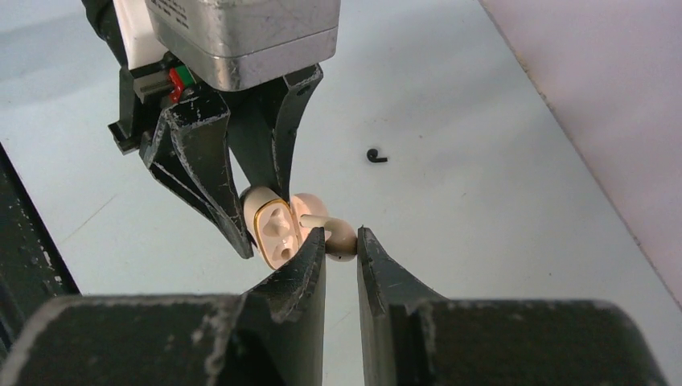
Input: Which is farther from the spot the photo was taken from, point 133,211 or point 458,53? Reply in plain English.
Output: Point 458,53.
Input: Depth comparison between point 27,256 and point 439,70: which is farther? Reply in plain English.
Output: Point 439,70 is further.
Input: Estimate depth: point 382,71. Reply in plain English.
Output: Estimated at 513 millimetres.
Input: How far from the camera would you say point 556,217 is? Reply in plain English.
Output: Its depth is about 535 millimetres.
Input: What is the Euclidean distance between point 382,71 and point 133,211? Reply in plain English.
Output: I'd say 378 millimetres.
Input: I want to know how far point 281,43 is from the camera. Reply in plain English.
Output: 89 millimetres from the camera.
